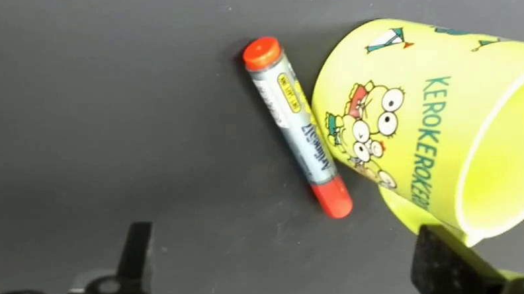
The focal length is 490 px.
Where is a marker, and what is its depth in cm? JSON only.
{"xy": [265, 61], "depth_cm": 22.7}
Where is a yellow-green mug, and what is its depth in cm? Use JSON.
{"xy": [454, 108], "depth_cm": 19.7}
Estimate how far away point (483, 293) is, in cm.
12.4
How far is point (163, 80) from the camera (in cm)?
22.3
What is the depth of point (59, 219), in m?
0.229
